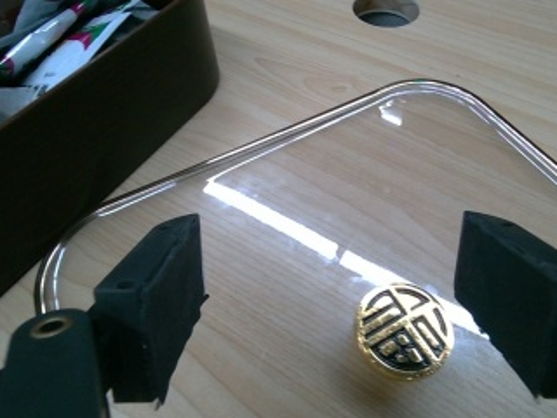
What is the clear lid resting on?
A wooden table
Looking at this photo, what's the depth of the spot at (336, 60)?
roughly 25.1cm
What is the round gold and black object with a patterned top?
A decorative knob
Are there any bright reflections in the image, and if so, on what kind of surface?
Yes, on a clear, shiny surface
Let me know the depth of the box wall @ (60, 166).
roughly 16.9cm
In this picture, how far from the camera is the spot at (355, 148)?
roughly 20.9cm
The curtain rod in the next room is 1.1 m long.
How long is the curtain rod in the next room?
1.1 m
